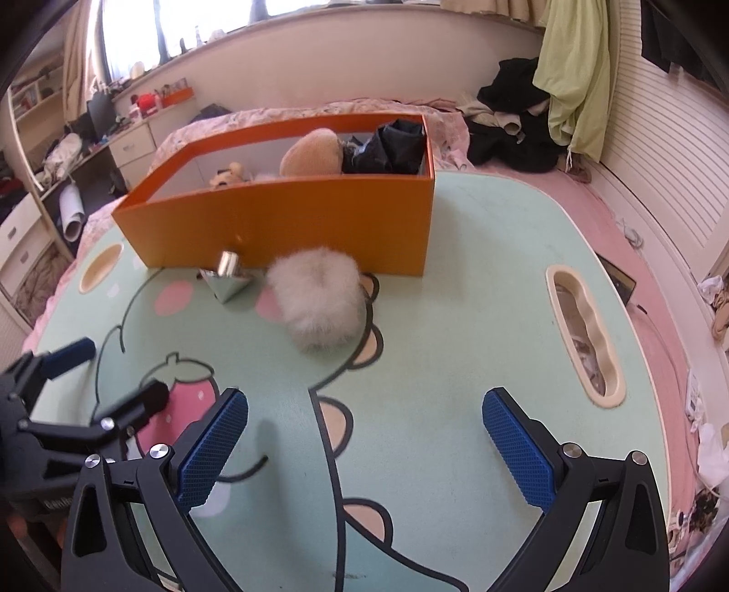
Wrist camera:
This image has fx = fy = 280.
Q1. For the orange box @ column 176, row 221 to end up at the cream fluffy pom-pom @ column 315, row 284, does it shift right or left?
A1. Right.

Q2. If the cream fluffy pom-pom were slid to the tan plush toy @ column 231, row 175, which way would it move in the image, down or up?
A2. Up.

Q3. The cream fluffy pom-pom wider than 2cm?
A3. Yep.

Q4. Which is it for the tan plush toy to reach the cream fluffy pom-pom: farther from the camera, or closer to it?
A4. Closer.

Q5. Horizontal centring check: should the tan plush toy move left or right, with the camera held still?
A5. Right.

